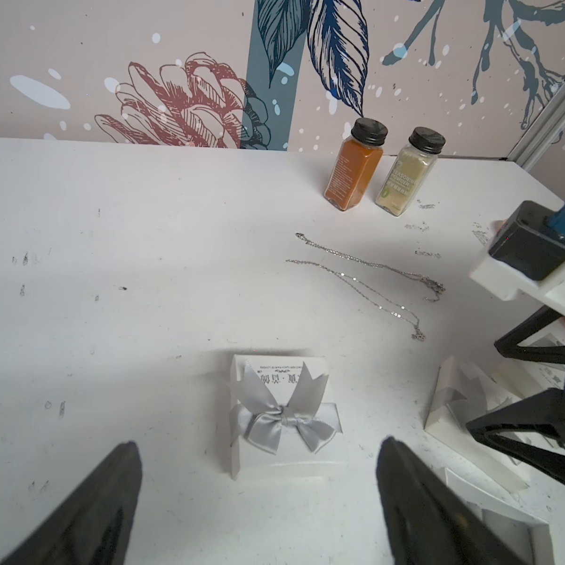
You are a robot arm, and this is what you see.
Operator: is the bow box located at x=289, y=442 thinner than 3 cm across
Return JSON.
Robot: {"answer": false}
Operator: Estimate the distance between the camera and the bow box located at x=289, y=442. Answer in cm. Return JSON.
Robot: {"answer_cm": 20.7}
